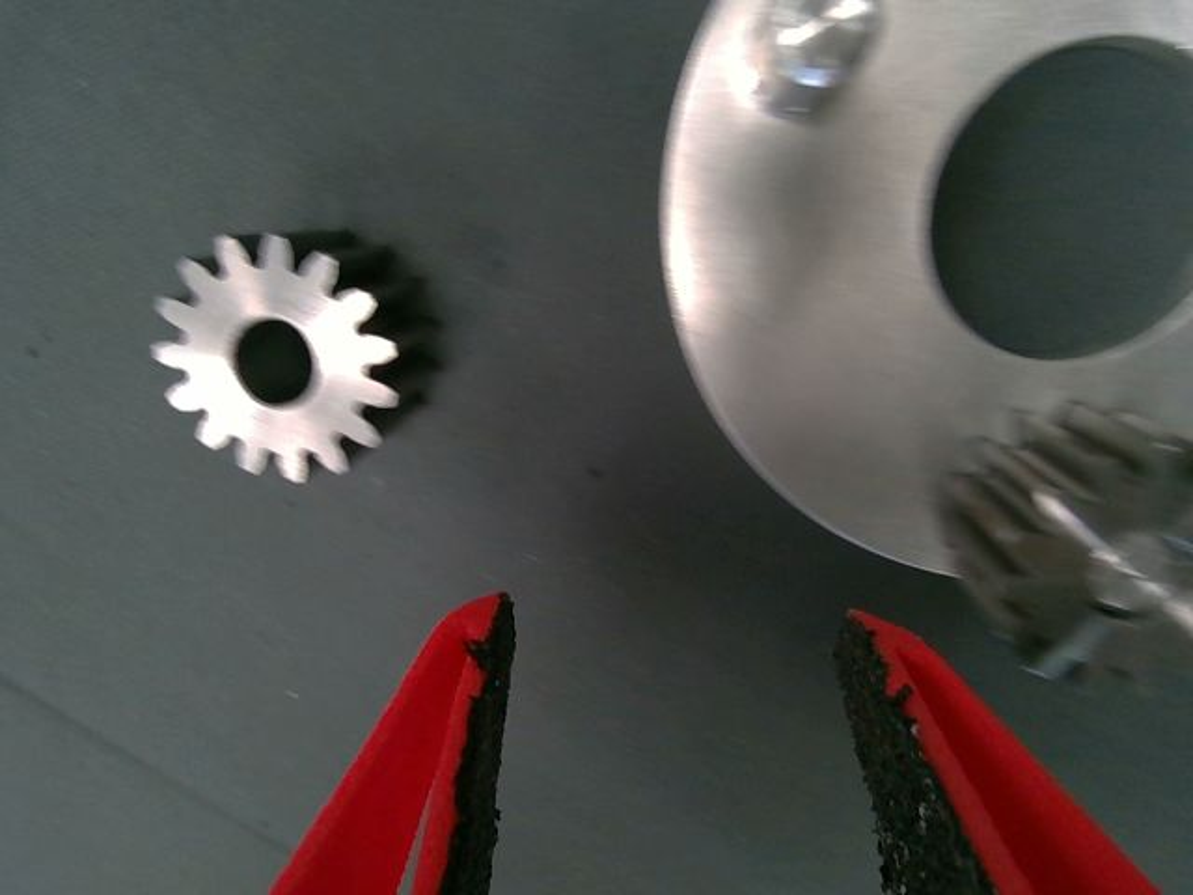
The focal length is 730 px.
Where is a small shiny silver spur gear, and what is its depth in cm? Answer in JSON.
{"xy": [271, 353], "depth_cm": 12.5}
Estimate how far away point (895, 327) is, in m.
0.125
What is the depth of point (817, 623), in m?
0.151
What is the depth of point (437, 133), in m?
0.128
